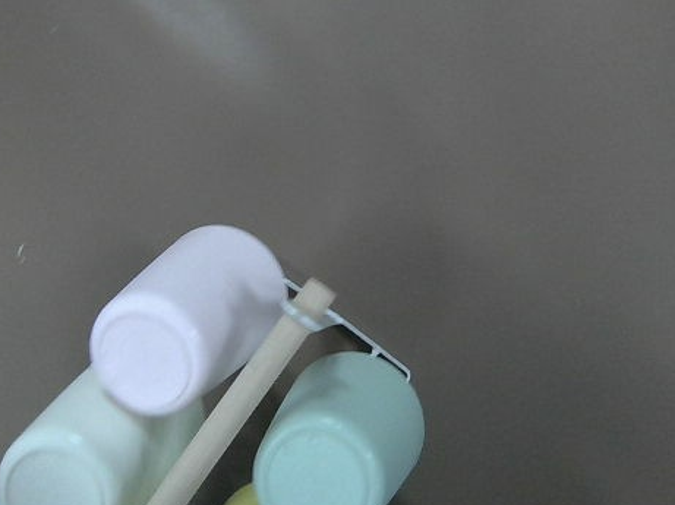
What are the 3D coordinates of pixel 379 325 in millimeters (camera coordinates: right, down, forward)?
(28, 48, 447)

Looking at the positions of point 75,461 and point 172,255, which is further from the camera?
point 172,255

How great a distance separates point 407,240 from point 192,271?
0.610 feet

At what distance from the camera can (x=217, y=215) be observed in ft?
1.520

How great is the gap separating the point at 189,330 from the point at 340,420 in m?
0.073

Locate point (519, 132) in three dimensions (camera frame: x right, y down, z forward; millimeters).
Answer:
(122, -81, 455)

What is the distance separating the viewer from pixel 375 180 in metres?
0.458

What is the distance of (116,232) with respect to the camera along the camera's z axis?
1.533 feet

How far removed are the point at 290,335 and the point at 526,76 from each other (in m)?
0.289

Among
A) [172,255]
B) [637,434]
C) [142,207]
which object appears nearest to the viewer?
[172,255]

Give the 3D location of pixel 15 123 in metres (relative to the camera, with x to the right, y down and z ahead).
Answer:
(-0.227, -0.091, 0.482)

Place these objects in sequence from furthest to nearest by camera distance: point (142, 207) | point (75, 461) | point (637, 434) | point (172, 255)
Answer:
point (142, 207)
point (637, 434)
point (172, 255)
point (75, 461)

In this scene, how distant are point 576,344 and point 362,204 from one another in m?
0.166

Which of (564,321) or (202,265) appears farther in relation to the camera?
(564,321)

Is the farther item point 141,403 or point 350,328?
point 350,328

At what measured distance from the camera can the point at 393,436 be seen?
0.300m

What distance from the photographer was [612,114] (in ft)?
1.481

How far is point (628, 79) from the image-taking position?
0.453m

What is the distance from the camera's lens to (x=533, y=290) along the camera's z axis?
0.442 meters

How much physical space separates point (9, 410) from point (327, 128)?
0.283 metres

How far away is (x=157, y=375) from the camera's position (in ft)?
0.944

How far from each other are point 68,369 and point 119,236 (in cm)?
9.4

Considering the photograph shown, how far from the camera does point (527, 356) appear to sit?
17.22 inches
